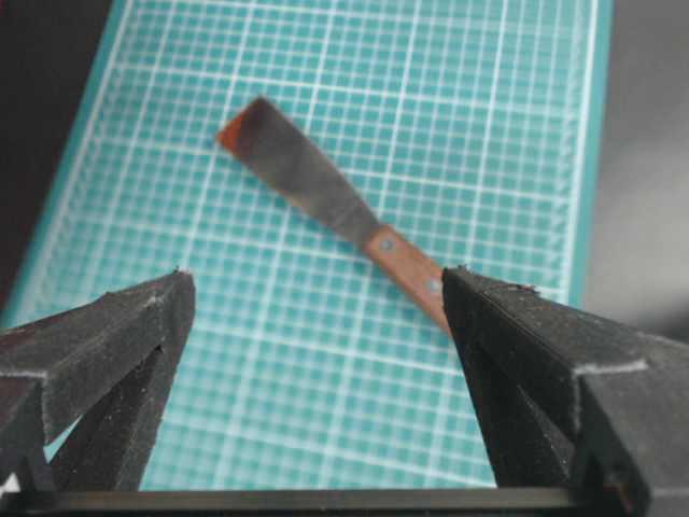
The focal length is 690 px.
What's the depth of pixel (107, 208) in this frame? A rough figure will do.
Answer:
38 centimetres
What's the depth of pixel (71, 466) in this frame? A rough figure will do.
Answer:
12 centimetres
What's the depth of the scraper at pixel (324, 183) in this frame? A rough figure will do.
Answer:
37 centimetres
What's the depth of pixel (426, 280) in this frame? A rough figure will do.
Answer:
34 centimetres
